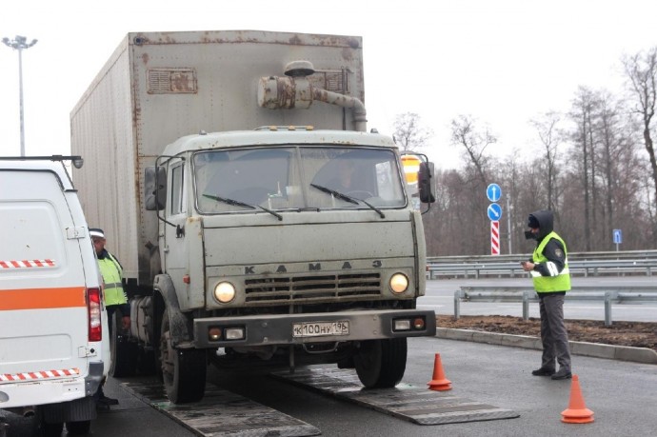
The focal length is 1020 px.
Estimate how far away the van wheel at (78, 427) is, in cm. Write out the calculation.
Endpoints: (65, 427), (91, 424)
Real size ≈ 21.9 cm
Size in the image = √((91 - 65)² + (427 - 424)²) = 26 px
Distance = focal length · real size / size in the image = 1020 · 21.9 / 26 = 859.2 cm
